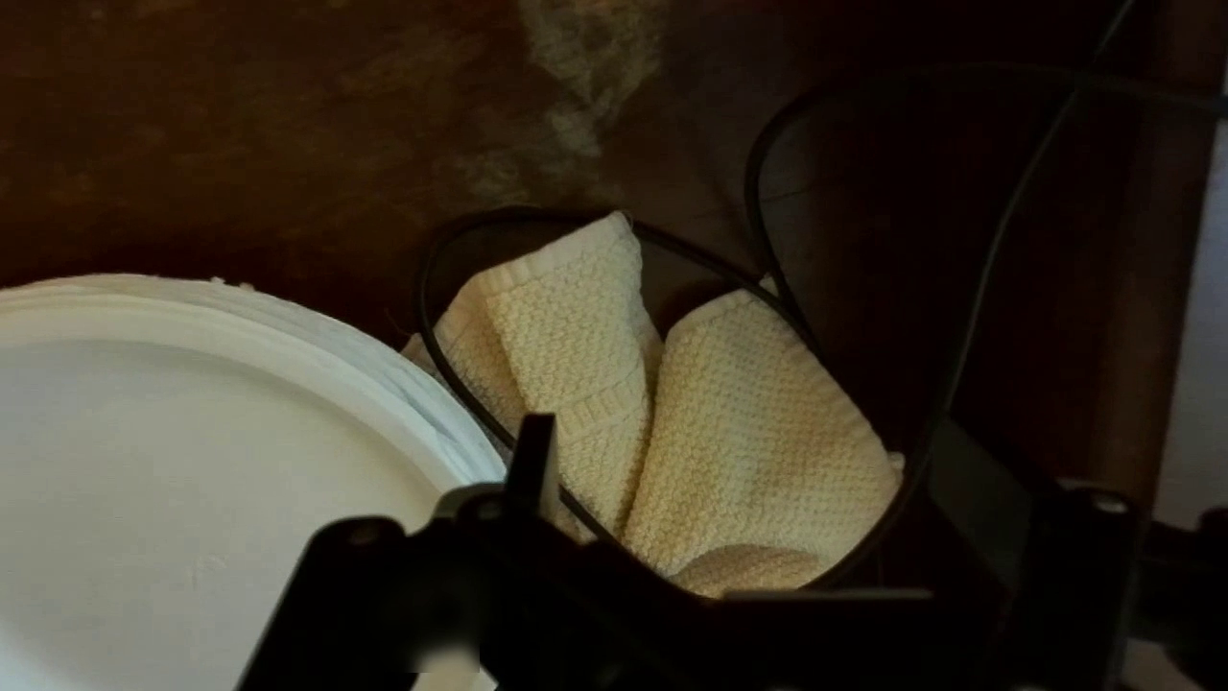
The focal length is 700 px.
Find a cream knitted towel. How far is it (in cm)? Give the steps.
Position in the image: (726, 466)
Opposite edges: (527, 256), (833, 562)
Apparent span = sqrt((833 - 527)^2 + (562 - 256)^2) = 433 px
Real span ≈ 17.0 cm
Distance = focal length * real span / apparent span = 700 * 17.0 / 433 = 27.5 cm
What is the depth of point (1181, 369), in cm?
19.1
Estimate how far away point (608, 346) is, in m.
0.27
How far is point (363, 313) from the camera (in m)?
0.28
